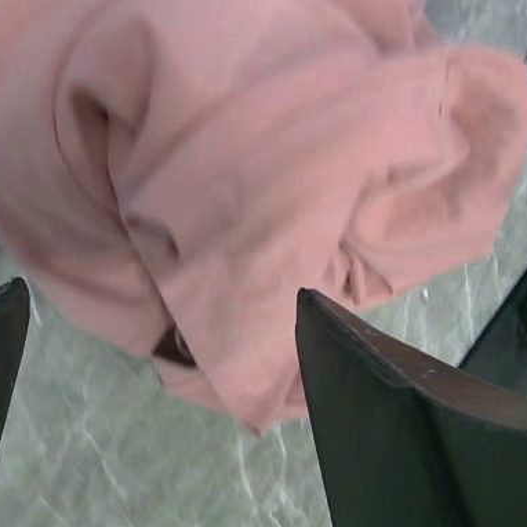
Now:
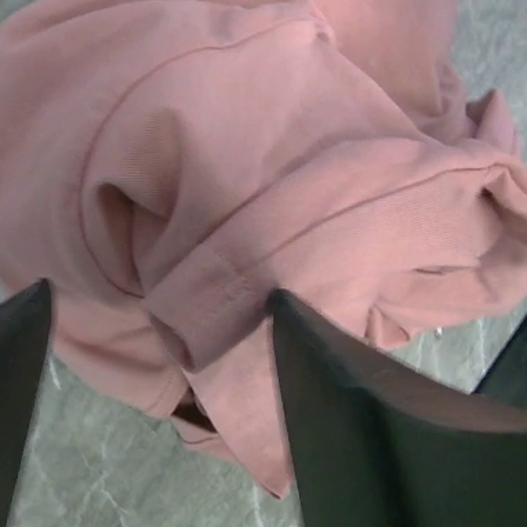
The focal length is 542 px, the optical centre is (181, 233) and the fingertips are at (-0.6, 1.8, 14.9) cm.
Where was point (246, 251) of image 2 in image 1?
[218, 149]
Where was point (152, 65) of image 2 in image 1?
out of view
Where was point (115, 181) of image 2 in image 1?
[88, 84]
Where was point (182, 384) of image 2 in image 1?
[163, 318]
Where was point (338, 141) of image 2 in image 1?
[307, 54]
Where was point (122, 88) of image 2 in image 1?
[96, 5]
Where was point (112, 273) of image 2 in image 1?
[86, 183]
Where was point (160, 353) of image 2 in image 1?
[139, 286]
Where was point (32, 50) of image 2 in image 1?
out of view
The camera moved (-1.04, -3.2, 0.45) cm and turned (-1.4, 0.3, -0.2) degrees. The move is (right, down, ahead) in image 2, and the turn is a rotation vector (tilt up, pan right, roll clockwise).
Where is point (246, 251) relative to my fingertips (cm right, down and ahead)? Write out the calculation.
Match in image 1: (218, 149)
Lens distortion: small
With the camera's turn undone = (218, 149) rotated by (1.4, -0.3, 0.2) degrees = (216, 136)
Disparity in y = 136 - 251 = -115 px
Pixels from centre = 136 - 233 = -97 px
Depth = (focal length * move down - pixels from centre * move ahead) / disparity = (542 * (-3.2) - (-97) * 0.45) / (-115) = (-1734.4 - (-43.65)) / (-115) = -1690.75 / (-115) = 14.7 cm
Right of the camera = (x - centre x) * depth / focal length = (246 - 181) * 14.7 / 542 = 1.8 cm
Down from the camera = (y - centre y) * depth / focal length = (251 - 233) * 14.7 / 542 = 0.5 cm
From the fingertips = (right, down, depth) - fingertips = (1.8, 0.5, 14.7) - (-0.6, 1.8, 14.9) = (2.4, -1.3, -0.2) cm
Between the fingers? maybe
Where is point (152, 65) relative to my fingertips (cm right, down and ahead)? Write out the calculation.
Match in image 1: out of view, so can't triangulate
Estimated depth: about 16.3 cm
Right of the camera = (x - centre x) * depth / focal length = (152 - 181) * 16.3 / 542 = -0.9 cm
Down from the camera = (y - centre y) * depth / focal length = (65 - 233) * 16.3 / 542 = -5.1 cm
From the fingertips = (right, down, depth) - fingertips = (-0.9, -5.1, 16.3) - (-0.6, 1.8, 14.9) = (-0.3, -6.9, 1.4) cm
Between the fingers? no
